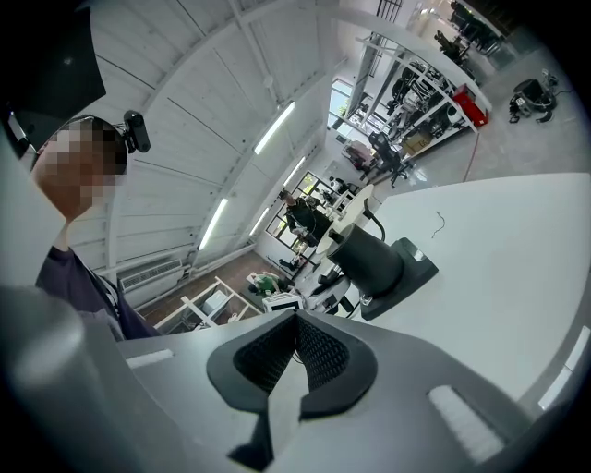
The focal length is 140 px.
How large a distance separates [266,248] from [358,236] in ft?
15.93

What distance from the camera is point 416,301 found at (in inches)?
8.30

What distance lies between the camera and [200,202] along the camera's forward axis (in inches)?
90.71

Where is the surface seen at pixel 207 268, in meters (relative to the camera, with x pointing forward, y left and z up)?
(3.354, 2.388, -0.762)

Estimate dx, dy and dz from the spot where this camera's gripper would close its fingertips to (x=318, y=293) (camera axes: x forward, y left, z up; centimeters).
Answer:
(21.0, -5.8, -7.3)

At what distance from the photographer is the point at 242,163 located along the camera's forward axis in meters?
2.45

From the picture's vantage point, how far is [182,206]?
76.63 inches

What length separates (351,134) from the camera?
4.44 metres

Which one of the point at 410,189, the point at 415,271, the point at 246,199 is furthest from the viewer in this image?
the point at 246,199

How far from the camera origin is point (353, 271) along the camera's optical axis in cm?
29.5

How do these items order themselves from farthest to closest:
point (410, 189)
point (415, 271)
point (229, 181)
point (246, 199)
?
point (246, 199)
point (229, 181)
point (410, 189)
point (415, 271)

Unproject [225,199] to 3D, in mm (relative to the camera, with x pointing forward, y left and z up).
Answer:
(2350, 1291, 749)

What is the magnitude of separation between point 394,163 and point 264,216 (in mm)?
4076

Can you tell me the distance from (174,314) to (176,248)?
128.9 cm

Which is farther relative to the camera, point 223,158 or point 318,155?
point 318,155

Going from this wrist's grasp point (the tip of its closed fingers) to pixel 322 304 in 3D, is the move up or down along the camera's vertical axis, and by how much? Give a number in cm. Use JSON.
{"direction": "down", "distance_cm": 7.6}

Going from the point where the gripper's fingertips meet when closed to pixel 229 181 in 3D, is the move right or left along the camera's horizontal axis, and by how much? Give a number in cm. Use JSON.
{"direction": "left", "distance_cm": 133.3}

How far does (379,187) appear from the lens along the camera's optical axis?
134.39 inches

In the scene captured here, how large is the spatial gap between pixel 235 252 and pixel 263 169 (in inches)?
109.37

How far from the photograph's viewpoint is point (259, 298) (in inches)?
139.38

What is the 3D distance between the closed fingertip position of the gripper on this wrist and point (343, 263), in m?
0.22

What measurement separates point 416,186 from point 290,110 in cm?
255.0

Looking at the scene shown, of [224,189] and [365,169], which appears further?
[365,169]

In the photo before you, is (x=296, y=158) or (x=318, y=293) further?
(x=296, y=158)

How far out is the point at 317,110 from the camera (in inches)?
127.68

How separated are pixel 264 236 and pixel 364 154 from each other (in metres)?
4.81

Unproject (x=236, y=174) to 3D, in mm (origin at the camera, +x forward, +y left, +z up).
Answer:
(2493, 1173, 1300)
